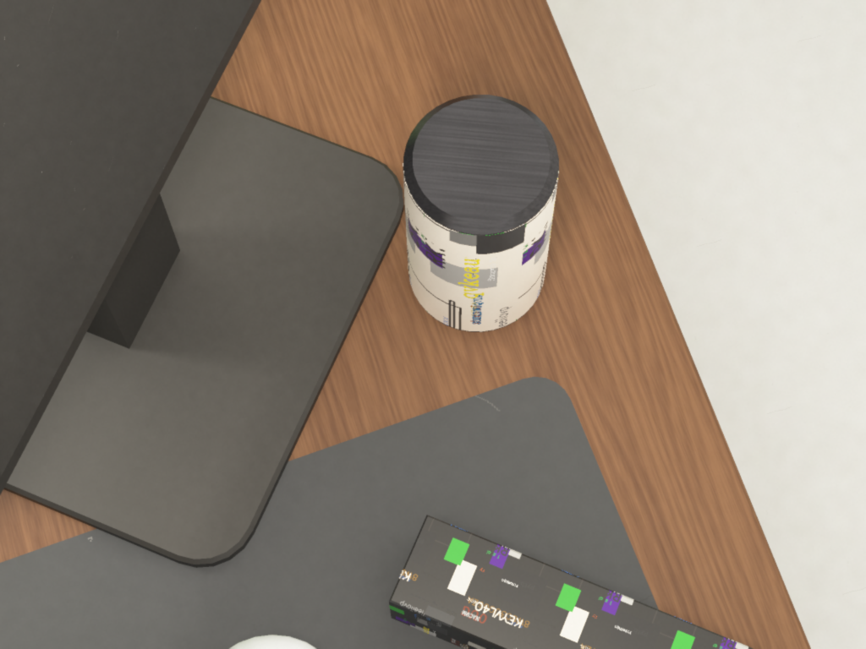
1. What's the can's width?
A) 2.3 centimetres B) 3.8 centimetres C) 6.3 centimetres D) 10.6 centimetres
C
